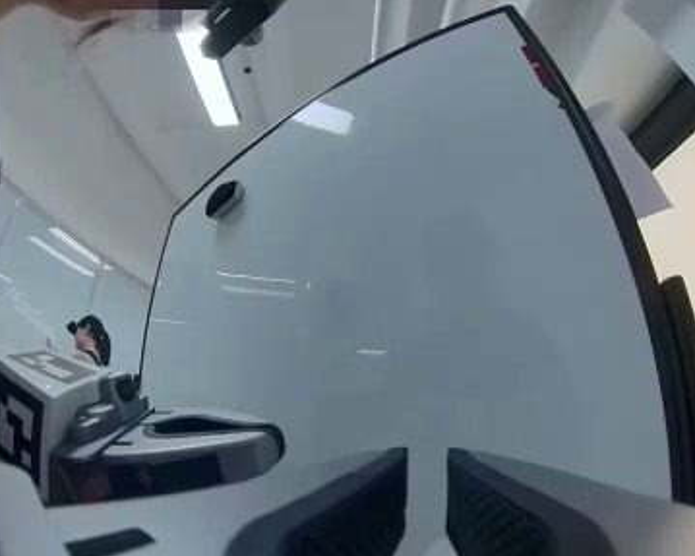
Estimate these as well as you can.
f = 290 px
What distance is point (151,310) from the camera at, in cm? 93.9 centimetres.
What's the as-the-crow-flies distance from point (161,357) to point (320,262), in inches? About 24.7 inches apart.
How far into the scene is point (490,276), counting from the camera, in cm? Maybe 26.3 centimetres.
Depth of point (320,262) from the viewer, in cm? The depth is 43.6 centimetres.
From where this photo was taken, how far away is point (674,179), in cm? Maybe 45.3 centimetres.
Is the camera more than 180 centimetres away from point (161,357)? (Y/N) N.
